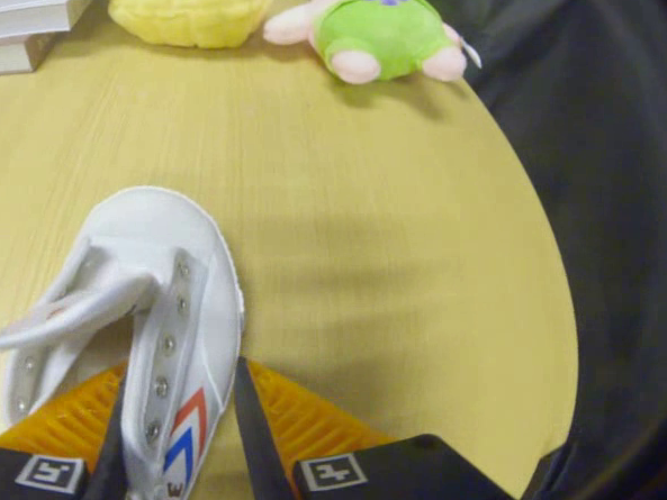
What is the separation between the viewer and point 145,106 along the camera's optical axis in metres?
0.250

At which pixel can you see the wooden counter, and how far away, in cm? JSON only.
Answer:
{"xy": [369, 236], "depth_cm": 25.7}

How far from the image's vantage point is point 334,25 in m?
0.283

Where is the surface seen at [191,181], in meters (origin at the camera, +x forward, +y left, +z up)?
(0.228, 0.093, 0.053)

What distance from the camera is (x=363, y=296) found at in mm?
232

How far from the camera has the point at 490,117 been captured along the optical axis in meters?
0.436

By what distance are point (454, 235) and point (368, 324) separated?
0.120 metres

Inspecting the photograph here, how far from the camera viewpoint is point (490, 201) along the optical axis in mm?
333

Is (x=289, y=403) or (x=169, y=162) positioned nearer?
(x=289, y=403)

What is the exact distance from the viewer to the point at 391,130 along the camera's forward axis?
0.332 m

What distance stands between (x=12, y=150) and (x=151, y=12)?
0.629ft

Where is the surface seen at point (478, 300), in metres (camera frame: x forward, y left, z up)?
(0.268, -0.115, -0.044)

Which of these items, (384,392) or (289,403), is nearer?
(289,403)

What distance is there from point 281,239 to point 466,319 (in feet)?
0.490

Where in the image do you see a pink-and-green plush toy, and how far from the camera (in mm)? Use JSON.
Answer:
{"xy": [376, 34], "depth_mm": 283}

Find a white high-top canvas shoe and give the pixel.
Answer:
(144,315)

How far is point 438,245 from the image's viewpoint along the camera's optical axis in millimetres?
278

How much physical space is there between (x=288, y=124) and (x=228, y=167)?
80mm

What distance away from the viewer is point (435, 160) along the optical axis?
13.07 inches

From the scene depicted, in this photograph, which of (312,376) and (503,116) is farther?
(503,116)
